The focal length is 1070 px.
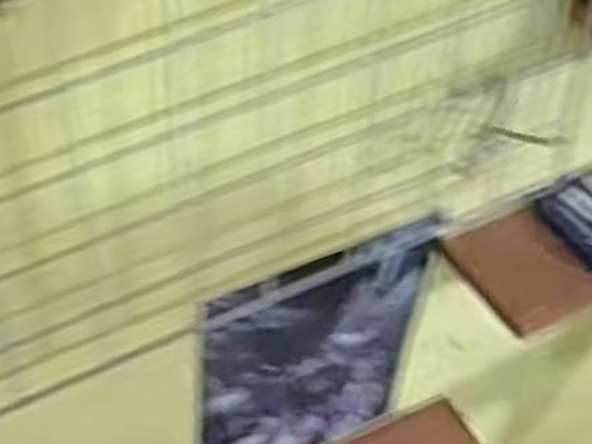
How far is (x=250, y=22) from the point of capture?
568 millimetres

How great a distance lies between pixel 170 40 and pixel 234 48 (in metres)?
0.04

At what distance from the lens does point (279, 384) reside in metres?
0.86

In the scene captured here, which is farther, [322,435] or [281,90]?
[322,435]

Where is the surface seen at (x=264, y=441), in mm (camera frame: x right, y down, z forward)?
(-28, 188, 920)

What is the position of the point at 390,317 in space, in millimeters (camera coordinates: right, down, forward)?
(75, 77, 885)

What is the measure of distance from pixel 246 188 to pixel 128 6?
17.9 cm

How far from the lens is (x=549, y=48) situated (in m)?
0.73

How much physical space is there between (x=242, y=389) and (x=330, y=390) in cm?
11.9

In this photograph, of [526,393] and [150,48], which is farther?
[526,393]

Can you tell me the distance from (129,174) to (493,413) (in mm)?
682

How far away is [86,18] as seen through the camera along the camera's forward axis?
0.50 m

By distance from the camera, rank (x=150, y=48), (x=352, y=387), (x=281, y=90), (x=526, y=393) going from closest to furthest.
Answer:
(x=150, y=48), (x=281, y=90), (x=352, y=387), (x=526, y=393)

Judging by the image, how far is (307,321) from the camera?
813mm

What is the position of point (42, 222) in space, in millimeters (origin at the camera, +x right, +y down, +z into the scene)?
(-142, 0, 586)

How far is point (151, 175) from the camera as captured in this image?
1.989 ft

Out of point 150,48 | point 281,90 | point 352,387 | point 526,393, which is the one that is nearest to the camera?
point 150,48

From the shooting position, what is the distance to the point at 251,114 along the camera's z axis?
0.61 m

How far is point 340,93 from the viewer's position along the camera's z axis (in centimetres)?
65.2

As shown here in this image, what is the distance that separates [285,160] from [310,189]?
0.05m

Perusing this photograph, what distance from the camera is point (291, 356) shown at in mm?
841

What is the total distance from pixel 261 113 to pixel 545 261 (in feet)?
1.01
